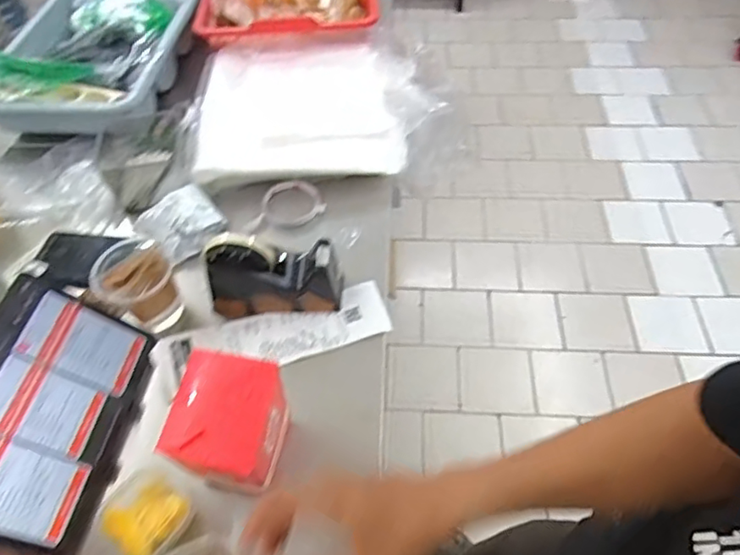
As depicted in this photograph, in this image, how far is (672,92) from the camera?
2282 millimetres

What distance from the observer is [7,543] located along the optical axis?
0.52m

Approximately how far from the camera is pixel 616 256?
6.220ft

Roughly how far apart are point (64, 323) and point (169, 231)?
0.654 ft

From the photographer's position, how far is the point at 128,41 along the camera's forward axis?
3.357 feet

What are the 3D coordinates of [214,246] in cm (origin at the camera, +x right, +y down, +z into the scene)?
(-18.4, -3.7, 66.4)

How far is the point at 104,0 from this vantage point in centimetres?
106.0

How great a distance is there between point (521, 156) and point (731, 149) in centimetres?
81.6

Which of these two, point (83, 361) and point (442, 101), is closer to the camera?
point (83, 361)

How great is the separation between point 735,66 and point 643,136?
421 mm

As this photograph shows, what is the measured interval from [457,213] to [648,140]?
895 millimetres

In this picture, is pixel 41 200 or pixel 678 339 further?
pixel 678 339

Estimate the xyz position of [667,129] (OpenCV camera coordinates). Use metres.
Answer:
(1.177, -0.588, 2.222)

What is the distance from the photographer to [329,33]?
95.3cm

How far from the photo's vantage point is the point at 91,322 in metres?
0.63

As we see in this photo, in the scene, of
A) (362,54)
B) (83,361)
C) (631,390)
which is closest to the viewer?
(83,361)

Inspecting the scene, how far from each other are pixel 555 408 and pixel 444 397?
299mm

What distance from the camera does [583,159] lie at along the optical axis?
2088 millimetres

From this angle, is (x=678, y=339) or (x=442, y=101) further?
(x=678, y=339)

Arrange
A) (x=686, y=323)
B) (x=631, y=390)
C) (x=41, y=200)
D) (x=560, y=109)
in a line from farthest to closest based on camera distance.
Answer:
1. (x=560, y=109)
2. (x=686, y=323)
3. (x=631, y=390)
4. (x=41, y=200)

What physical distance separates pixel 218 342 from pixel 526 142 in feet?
5.67

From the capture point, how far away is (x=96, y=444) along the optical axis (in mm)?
600

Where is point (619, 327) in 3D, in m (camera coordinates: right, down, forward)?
(0.782, 0.158, 1.762)
